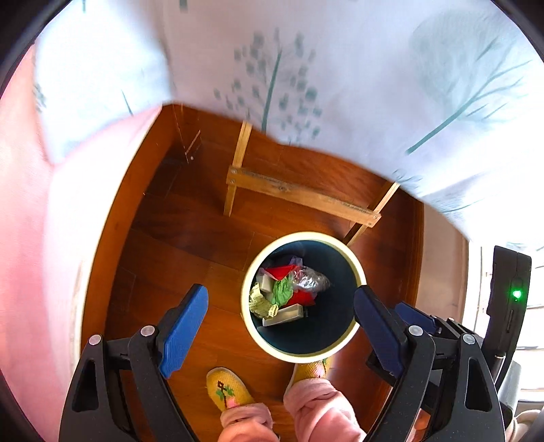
[request] Please compare the point at (x=231, y=304) and the point at (x=151, y=142) and say which is nearer to the camera.
[reply] the point at (x=151, y=142)
[request] I want to know how far the point at (x=174, y=328) is from the camera.
[reply] approx. 7.2 cm
[request] Is the point at (x=302, y=394) nearer the camera than the point at (x=252, y=327), or is it the reverse?
[reply] the point at (x=252, y=327)
[request] Pick the farther one: the point at (x=351, y=154) or the point at (x=308, y=241).
[reply] the point at (x=308, y=241)
